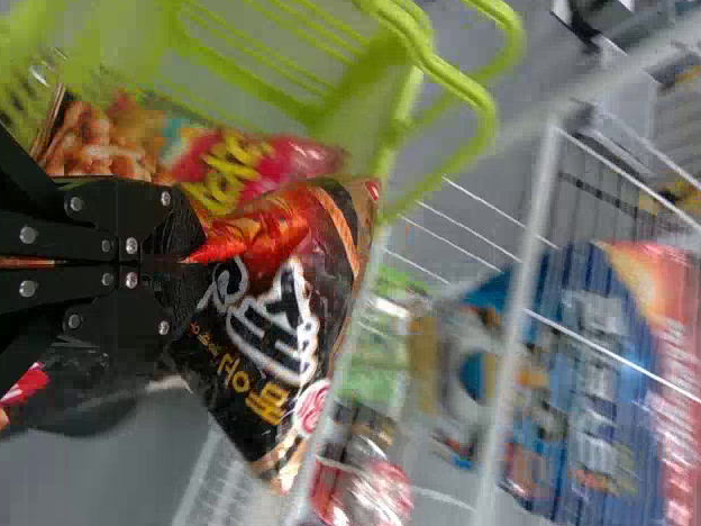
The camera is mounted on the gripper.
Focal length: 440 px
depth check: pixel (x=125, y=219) vs pixel (x=653, y=401), which is farther
Pixel (x=653, y=401)

Distance of pixel (x=651, y=416) from the lens (cm)?
39.0 cm

How far is pixel (x=640, y=279) from where the picture was taken (cm)?
41.7 cm

how far away is pixel (x=651, y=416) from pixel (x=640, y=279)
Measure in cm.
12.5 cm

distance camera pixel (x=679, y=275)
Measure in cm.
42.2 cm

Where along the depth axis is pixel (x=560, y=515), counting from the camera (cm)?
38.4 cm

How far away from the viewer does pixel (x=662, y=247) sit (cm)?
42.7 cm

